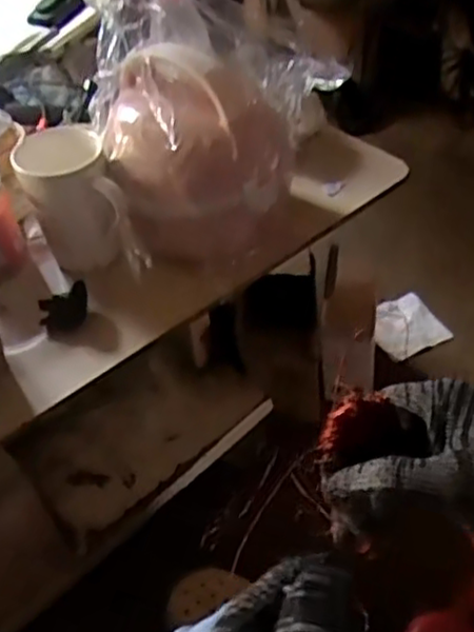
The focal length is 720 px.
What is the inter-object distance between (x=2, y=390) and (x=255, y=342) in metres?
0.424

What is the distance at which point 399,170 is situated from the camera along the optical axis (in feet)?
2.687

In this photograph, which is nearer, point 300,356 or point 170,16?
point 170,16

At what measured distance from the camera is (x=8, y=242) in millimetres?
715

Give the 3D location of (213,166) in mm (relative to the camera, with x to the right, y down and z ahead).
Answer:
(-19, -134, 649)

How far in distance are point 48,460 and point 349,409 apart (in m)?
0.714

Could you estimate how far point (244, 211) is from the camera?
2.193 ft

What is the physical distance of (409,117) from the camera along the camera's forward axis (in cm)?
163.5

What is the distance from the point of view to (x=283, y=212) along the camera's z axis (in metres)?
0.689

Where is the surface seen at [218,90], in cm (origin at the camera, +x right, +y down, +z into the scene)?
(-1.4, -19.9, 63.7)

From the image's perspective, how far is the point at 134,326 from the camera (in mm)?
691

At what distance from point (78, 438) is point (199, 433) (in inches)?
6.22

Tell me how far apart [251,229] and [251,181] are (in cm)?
4.5

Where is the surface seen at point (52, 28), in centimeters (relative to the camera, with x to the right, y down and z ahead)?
(-22.7, -36.2, 94.1)

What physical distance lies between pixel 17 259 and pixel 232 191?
0.726 feet

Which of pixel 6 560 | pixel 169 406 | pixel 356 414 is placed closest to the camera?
pixel 356 414

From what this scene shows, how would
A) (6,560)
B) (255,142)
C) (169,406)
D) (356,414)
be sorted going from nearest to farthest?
(356,414), (255,142), (6,560), (169,406)

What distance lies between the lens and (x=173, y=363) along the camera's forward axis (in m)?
1.047

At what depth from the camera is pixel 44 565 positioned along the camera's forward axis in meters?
0.863

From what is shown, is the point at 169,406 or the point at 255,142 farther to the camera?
the point at 169,406

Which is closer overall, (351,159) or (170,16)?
(170,16)

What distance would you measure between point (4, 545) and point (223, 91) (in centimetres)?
53.3

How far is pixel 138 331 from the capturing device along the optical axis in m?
0.682
